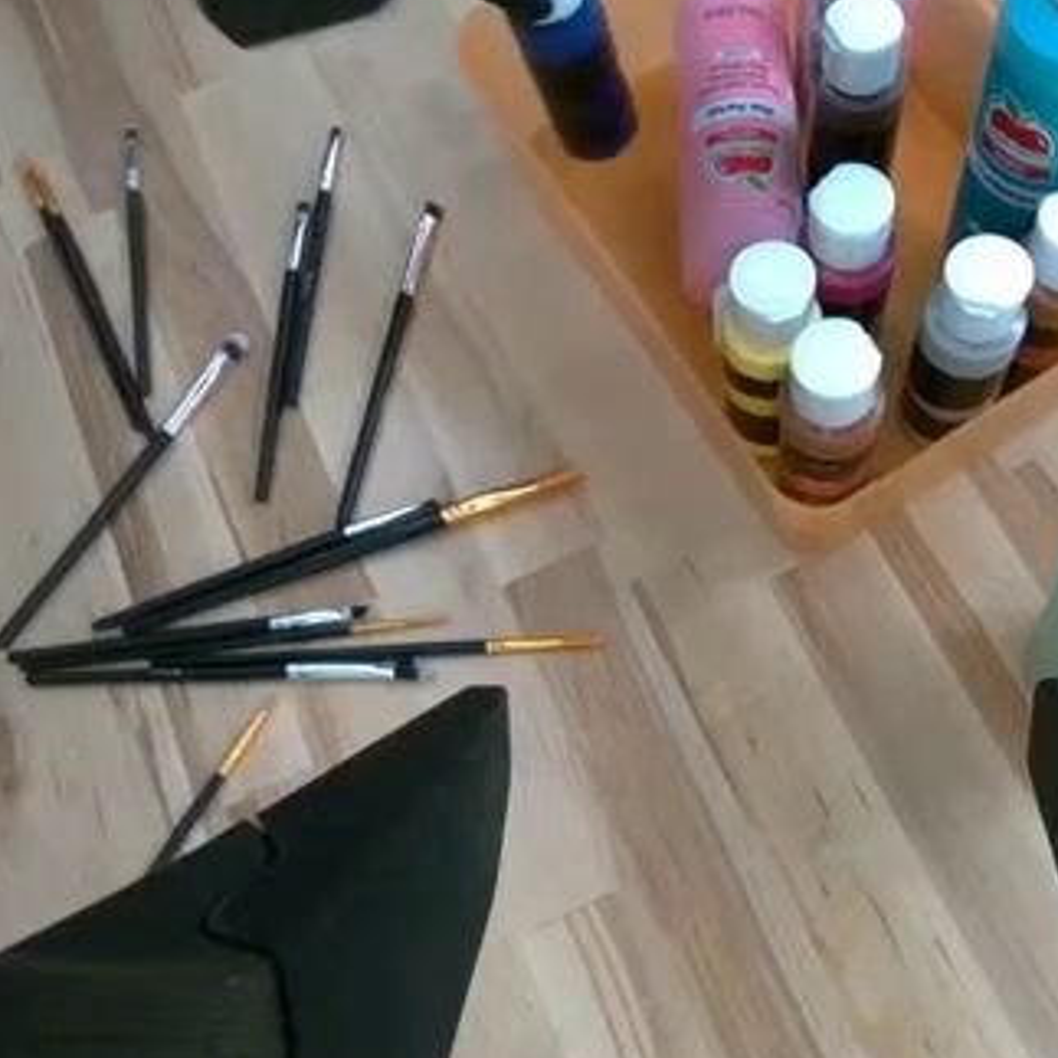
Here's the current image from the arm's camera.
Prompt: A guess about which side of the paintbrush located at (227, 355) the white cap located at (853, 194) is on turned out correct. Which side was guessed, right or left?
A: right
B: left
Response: A: right

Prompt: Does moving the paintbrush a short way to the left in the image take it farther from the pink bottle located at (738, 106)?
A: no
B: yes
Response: B: yes

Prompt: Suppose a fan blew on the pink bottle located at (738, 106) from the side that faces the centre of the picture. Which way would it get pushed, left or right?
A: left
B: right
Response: B: right

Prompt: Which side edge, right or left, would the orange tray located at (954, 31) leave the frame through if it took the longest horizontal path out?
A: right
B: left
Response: B: left

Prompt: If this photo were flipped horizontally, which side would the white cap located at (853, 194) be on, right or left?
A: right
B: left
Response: B: left

